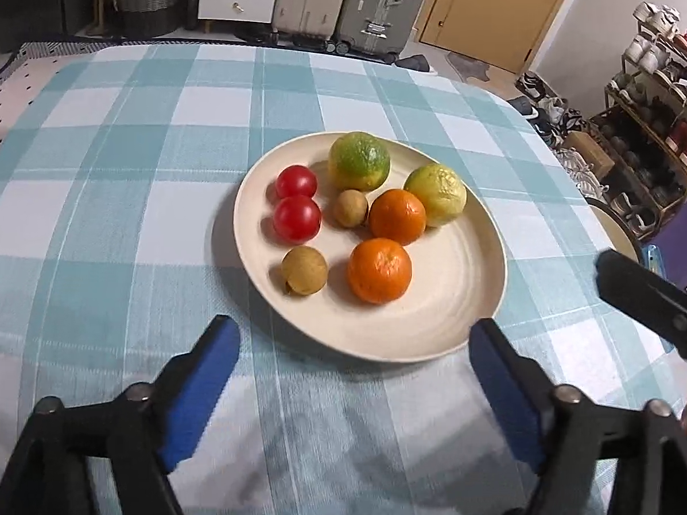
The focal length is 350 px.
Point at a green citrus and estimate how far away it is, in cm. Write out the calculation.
Position in the image: (358, 160)
Edges: (328, 162), (390, 162)
Apparent size = 390 − 328 = 62 px
Physical size ≈ 5.2 cm
Distance from the camera = focal length × physical size / apparent size = 350 × 5.2 / 62 = 29.4 cm
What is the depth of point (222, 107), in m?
0.363
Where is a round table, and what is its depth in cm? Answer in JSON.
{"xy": [76, 210], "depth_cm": 22.9}
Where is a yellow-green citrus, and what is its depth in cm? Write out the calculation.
Position in the image: (434, 194)
Edges: (422, 166), (453, 219)
Apparent size = √((453 − 422)² + (219 − 166)²) = 61 px
Physical size ≈ 5.3 cm
Distance from the camera = focal length × physical size / apparent size = 350 × 5.3 / 61 = 30.4 cm
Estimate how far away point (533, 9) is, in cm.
209.7
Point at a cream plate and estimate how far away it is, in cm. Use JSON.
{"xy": [454, 314], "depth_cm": 26.2}
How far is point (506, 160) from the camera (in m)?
0.457
